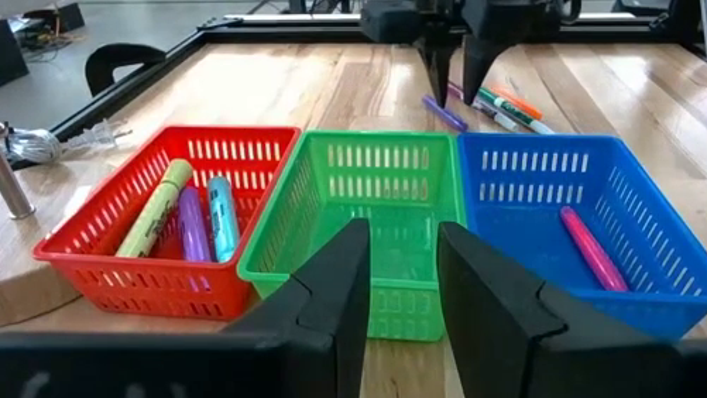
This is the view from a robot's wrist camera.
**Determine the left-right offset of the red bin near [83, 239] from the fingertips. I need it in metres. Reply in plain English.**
The lateral move that lines the hand up with the red bin near [83, 239] is 0.185 m to the left.

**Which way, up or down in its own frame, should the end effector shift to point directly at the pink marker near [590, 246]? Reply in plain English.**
For pointing at the pink marker near [590, 246], the required vertical shift in the end effector's frame is down.

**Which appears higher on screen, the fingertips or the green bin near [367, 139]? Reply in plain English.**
In the photo, the green bin near [367, 139] appears higher than the fingertips.

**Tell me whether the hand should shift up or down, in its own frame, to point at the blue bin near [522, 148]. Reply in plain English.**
For pointing at the blue bin near [522, 148], the required vertical shift in the gripper frame is down.

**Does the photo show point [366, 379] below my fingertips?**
Yes.

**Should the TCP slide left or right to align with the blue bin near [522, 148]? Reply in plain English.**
To grasp the blue bin near [522, 148], the jaws have to slide right.

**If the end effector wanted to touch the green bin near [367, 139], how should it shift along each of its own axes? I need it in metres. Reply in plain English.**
The fingertips will meet the green bin near [367, 139] after a gripper-frame move of 0.013 m to the left, 0.043 m down and 0.230 m forward.

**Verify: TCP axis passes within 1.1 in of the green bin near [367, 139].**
No.

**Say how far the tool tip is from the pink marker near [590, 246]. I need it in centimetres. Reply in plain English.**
Measured at the fingertips, my distance to the pink marker near [590, 246] is 23.2 cm.

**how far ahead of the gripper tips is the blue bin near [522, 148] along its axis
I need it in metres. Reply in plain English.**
The gripper's remaining advance to be level with the blue bin near [522, 148] is 0.220 m.

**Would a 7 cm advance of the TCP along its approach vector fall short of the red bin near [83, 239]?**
Yes.

